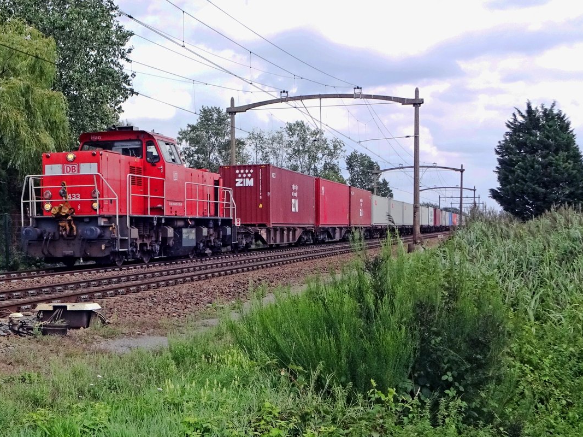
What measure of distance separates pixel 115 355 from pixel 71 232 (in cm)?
918

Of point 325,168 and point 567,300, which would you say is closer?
point 567,300

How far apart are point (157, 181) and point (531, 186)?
1486 cm

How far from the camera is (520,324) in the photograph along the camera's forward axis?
6.29 metres

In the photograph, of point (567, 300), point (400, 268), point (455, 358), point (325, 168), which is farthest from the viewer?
point (325, 168)

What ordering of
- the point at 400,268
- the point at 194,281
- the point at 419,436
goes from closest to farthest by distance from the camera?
the point at 419,436, the point at 400,268, the point at 194,281

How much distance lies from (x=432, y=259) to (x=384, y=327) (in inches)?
147

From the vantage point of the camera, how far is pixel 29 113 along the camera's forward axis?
18.8m

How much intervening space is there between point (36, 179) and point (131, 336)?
13.7m

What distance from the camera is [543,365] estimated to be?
6319 millimetres

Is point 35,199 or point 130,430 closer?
point 130,430

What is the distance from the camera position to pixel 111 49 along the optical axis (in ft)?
74.3

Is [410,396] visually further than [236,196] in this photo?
No

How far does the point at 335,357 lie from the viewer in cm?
468

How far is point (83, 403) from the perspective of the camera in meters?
4.16

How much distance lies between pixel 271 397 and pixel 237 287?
324 inches

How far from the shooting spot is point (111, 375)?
201 inches

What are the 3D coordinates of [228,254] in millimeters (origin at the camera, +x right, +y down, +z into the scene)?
(-2508, 1438, 22100)

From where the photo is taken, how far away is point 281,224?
2522 centimetres

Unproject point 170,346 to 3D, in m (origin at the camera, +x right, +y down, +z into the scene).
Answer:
(-1.31, 1.39, 6.07)

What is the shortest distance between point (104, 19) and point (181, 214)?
9.94 metres

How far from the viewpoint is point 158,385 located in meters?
4.74

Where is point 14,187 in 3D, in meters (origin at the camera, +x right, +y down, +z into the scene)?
(-10.67, -1.21, 21.44)
